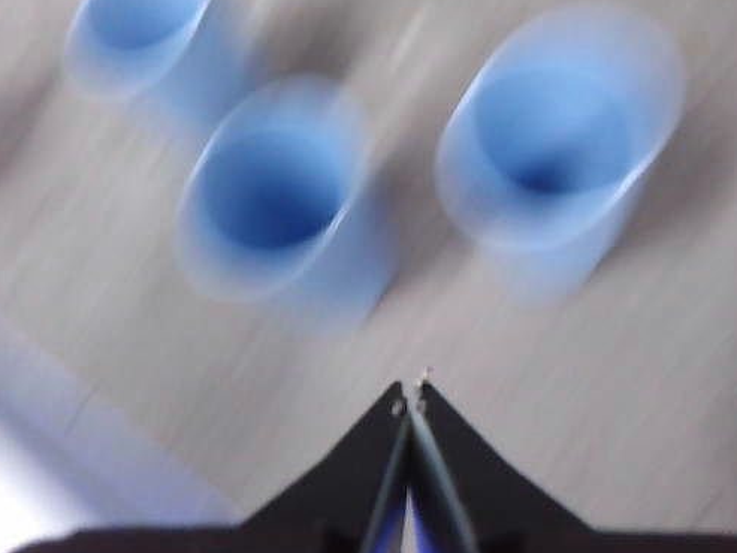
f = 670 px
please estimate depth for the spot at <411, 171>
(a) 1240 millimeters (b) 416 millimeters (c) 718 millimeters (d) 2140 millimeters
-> (b)
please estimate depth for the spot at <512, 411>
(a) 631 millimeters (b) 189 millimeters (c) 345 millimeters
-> (c)
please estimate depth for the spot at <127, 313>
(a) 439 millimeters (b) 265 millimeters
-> (a)
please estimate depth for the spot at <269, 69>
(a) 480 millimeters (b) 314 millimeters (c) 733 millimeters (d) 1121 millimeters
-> (a)
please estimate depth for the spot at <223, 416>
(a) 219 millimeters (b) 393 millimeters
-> (b)
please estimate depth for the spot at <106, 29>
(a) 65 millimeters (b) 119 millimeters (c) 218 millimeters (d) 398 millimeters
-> (d)
